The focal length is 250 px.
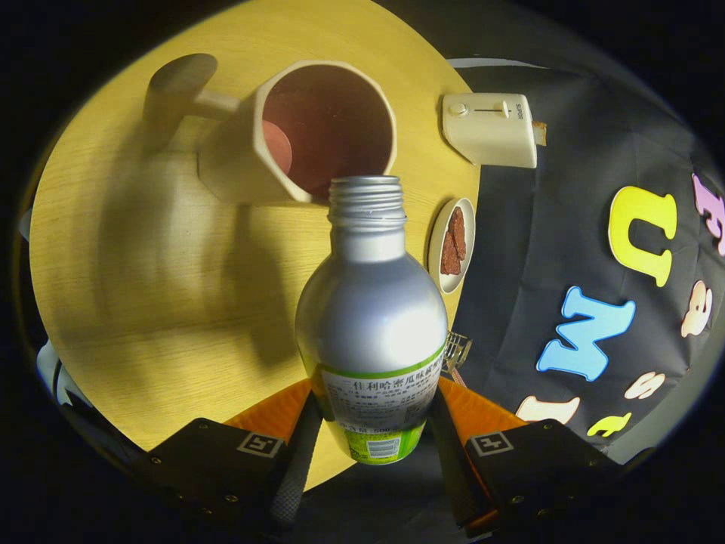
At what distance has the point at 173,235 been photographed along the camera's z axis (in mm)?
156

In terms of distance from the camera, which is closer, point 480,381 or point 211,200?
point 211,200

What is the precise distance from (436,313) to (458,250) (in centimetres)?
46.0

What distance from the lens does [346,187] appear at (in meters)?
0.079

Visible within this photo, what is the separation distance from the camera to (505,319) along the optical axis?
635 millimetres

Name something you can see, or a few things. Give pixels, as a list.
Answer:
- desk (138, 264)
- cup (313, 129)

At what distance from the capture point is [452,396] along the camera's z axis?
0.105 m

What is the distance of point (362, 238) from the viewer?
3.23 inches

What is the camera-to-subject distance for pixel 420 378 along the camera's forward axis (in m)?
0.085

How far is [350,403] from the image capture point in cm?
8.7

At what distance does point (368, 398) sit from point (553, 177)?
79.2cm

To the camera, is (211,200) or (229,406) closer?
(211,200)

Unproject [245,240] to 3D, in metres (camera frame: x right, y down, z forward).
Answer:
(-0.104, -0.032, 0.201)

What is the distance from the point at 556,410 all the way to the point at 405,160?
3.103 feet

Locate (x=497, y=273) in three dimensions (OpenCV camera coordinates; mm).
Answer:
(392, 3, 647)

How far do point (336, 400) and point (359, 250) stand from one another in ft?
0.231

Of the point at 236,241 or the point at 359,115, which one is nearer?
the point at 359,115

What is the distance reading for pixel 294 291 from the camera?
24.4 cm
